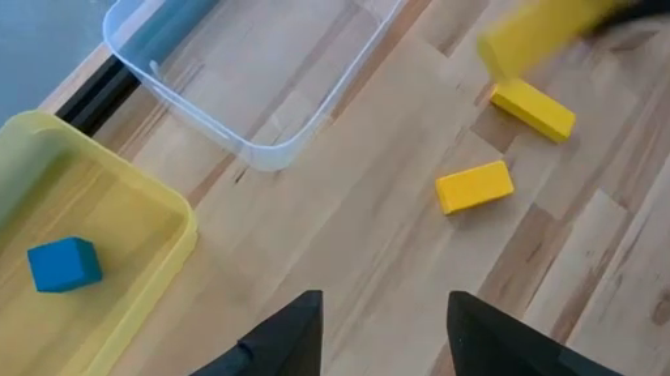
Judged from the camera's view, is the sentence 'the blue cube near (65, 268) is not on the gripper's left' false or true? Format: JSON
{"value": "false"}
If I widen the canvas only on the side opposite where the blue cube near (65, 268) lies relative to the gripper, do I extend the right or left edge? Format: JSON
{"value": "right"}
